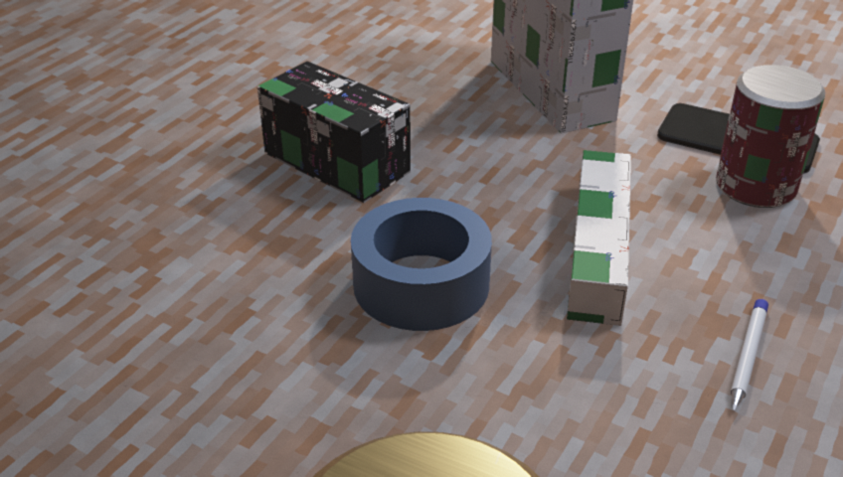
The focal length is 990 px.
How far is the can at pixel [769, 135] to the pen at pixel [749, 352], in inches? Answer: 8.5
Is pixel [123, 126] at a shallower depth than the box at pixel [600, 239]? Answer: no
What's the depth of the can at pixel [769, 135] in this frame, in inches? Answer: 33.3
What's the straight distance from the box at pixel [600, 239] over to pixel [611, 8], in inches? Answer: 10.3
